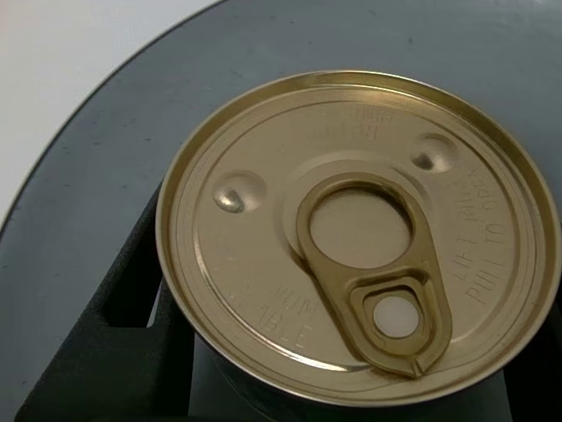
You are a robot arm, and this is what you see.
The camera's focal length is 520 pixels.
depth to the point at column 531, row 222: 9.4 cm
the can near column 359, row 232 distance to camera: 9.4 cm
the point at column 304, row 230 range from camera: 9.2 cm
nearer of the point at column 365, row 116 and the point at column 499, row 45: the point at column 365, row 116
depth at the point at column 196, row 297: 8.9 cm
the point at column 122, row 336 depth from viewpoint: 8.6 cm
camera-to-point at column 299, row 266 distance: 9.1 cm
